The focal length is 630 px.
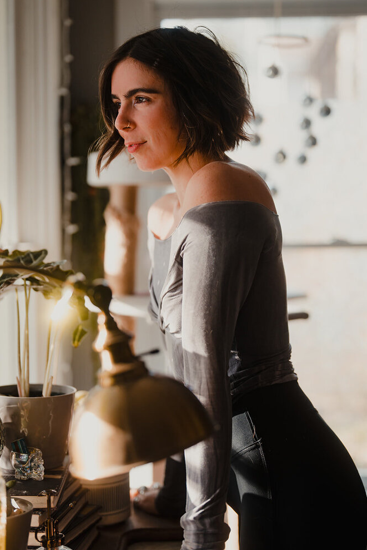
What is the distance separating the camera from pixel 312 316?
2.84 metres

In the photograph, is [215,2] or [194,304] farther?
[215,2]

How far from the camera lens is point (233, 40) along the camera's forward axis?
9.07 ft

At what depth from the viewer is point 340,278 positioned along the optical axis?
2840mm

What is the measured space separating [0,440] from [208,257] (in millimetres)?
519

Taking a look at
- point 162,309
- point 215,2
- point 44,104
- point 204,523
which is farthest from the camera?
point 215,2

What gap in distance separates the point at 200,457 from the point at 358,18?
7.94 feet

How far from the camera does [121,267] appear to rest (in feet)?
7.10

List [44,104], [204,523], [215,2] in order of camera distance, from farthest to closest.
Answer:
[215,2] → [44,104] → [204,523]

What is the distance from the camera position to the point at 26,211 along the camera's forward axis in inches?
89.4

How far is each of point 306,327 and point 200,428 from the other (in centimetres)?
232

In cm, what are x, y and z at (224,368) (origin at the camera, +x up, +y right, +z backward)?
(-13, 6, -88)

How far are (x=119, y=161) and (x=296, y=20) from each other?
1.28 m

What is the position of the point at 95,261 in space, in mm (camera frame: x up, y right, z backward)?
(56, -355, -2545)

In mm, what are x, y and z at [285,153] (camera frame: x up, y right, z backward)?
(533, 448, -2763)

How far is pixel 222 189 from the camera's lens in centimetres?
93

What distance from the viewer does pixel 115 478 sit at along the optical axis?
1.35 m

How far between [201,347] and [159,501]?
2.19ft

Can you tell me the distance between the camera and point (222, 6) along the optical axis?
2742 millimetres

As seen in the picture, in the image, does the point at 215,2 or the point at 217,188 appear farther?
the point at 215,2

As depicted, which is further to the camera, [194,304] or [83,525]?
[83,525]

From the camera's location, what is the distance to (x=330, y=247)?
9.22 ft

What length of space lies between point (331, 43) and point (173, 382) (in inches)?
98.7
